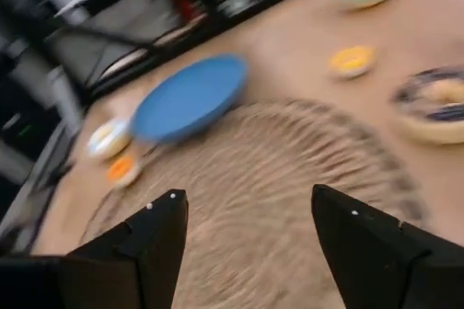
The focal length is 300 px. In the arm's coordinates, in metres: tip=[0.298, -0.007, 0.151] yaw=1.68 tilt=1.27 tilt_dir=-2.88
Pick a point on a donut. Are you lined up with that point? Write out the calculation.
Donut: at (453, 101)
Going straight down, the gripper lands: below the picture
Error right in the picture ≈ 0.140 m
Error up in the picture ≈ 0.137 m
Picture right, in the arm's axes = (cos(yaw), sin(yaw)) = (cos(1.68), sin(1.68)) = (-0.109, 0.994)
Picture up, in the arm's axes = (-sin(yaw), cos(yaw)) = (-0.994, -0.109)
Move = error right × picture right + error up × picture up = 0.140 × (-0.109, 0.994) + 0.137 × (-0.994, -0.109) = (-0.151, 0.124) m
Target = tip + move = (0.298, -0.007) + (-0.151, 0.124) = (0.147, 0.117) m
Length of the move = √((-0.151)² + 0.124²) = 0.195 m
Lined up (within 0.02 m)? 0.195 ≥ 0.02, so no
